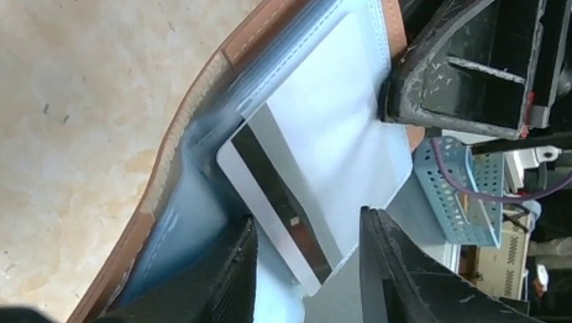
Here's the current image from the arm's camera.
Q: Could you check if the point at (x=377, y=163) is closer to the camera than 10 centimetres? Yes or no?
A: no
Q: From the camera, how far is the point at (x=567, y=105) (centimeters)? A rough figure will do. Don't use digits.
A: thirty-two centimetres
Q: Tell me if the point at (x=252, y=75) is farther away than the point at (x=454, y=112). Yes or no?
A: no
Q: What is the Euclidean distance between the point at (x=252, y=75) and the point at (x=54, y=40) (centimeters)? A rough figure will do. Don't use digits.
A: twenty-two centimetres
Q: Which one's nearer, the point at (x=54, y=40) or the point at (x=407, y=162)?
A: the point at (x=407, y=162)
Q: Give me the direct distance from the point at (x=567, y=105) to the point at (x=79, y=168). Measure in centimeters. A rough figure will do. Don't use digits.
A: twenty-nine centimetres
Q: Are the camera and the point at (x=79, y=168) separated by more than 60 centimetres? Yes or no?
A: no
